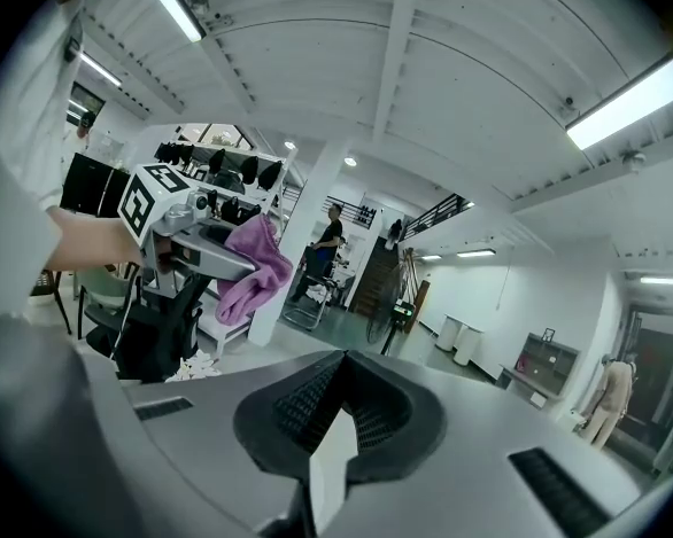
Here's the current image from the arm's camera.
(1) Out of the cloth at [271, 272] and the spot at pixel [417, 143], which one is the farther away?
1. the spot at pixel [417, 143]
2. the cloth at [271, 272]
Solution: 1. the spot at pixel [417, 143]
(2) Compare the spot at pixel [304, 188] with the spot at pixel [244, 279]: which one is closer to the camera?
1. the spot at pixel [304, 188]
2. the spot at pixel [244, 279]
Solution: 2. the spot at pixel [244, 279]
(3) Need to know if the spot at pixel [224, 204] is further from the camera than the spot at pixel [449, 154].
1. Yes
2. No
Solution: 2. No
(4) Camera-to-spot at pixel [465, 294] range?
1. 1.95 m
2. 3.69 m
Solution: 2. 3.69 m
(5) Is the separation between the spot at pixel [216, 176] and the camera under 4 m?
1. Yes
2. No
Solution: 1. Yes
